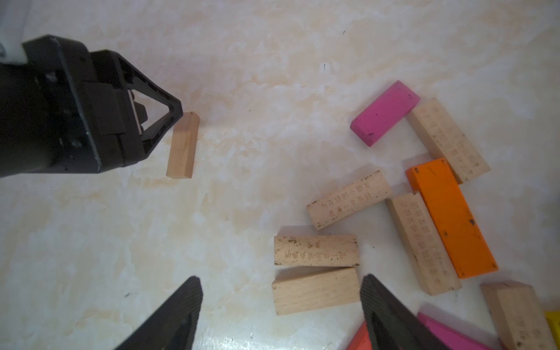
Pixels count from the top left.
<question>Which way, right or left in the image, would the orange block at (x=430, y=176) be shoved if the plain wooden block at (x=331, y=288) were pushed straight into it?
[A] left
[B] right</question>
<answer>B</answer>
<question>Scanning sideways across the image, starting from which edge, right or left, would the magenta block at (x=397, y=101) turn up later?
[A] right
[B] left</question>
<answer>B</answer>
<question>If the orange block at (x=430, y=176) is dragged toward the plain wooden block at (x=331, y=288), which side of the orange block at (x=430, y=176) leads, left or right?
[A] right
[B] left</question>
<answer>B</answer>
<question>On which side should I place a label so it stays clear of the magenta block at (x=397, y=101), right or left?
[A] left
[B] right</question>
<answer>A</answer>
